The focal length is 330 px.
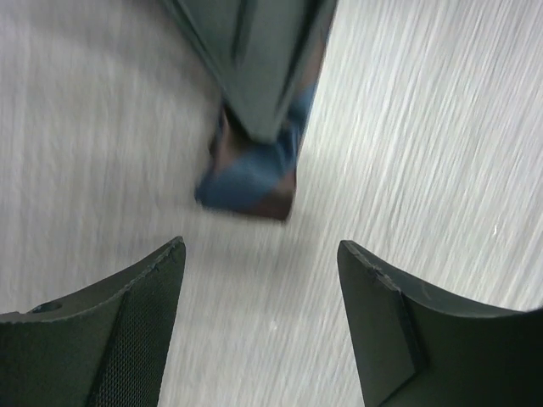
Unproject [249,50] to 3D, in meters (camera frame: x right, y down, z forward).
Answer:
(-0.008, -0.054, 0.116)

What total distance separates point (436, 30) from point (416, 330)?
0.152m

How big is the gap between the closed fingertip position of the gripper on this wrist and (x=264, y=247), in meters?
0.030

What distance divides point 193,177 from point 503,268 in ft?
0.635

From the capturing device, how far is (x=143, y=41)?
0.147 m

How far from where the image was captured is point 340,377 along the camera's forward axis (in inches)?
8.18

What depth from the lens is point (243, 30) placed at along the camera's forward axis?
0.365 ft

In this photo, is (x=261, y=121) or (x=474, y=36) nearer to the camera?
(x=261, y=121)

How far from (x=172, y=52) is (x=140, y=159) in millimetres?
52

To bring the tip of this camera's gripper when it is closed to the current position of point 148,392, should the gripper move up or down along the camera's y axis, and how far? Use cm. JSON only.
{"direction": "down", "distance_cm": 3.9}

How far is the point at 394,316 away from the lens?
0.088 meters

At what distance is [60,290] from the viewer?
17.0cm

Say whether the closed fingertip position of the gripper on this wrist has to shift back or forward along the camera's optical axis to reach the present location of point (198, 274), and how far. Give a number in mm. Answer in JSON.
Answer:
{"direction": "forward", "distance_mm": 29}

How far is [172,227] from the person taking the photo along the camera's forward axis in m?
0.170

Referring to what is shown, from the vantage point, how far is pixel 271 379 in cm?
20.1

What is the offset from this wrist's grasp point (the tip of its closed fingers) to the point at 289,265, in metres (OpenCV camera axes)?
(0.013, 0.015, 0.035)

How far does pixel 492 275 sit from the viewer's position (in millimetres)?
204

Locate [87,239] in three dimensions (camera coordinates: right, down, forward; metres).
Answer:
(-0.092, 0.017, 0.166)

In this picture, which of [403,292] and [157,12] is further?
[157,12]

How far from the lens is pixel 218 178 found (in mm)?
134

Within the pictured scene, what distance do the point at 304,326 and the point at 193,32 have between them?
16.0cm

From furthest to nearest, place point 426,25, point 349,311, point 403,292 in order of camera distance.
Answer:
point 426,25 → point 349,311 → point 403,292

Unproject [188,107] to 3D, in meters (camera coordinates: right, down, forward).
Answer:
(-0.039, -0.046, 0.157)

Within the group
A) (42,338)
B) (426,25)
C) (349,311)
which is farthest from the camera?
(426,25)

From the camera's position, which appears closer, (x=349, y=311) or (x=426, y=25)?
(x=349, y=311)

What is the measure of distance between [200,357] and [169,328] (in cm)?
8.0

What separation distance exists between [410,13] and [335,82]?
4.8 centimetres
